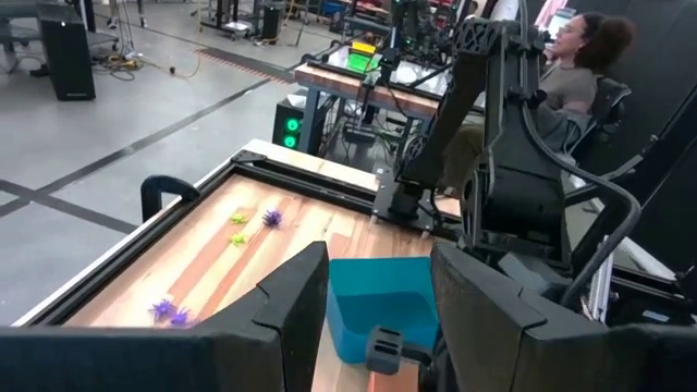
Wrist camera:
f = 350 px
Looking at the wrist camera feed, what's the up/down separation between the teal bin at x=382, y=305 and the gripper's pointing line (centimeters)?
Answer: down by 27.6
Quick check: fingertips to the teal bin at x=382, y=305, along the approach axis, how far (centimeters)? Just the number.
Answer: 34.8
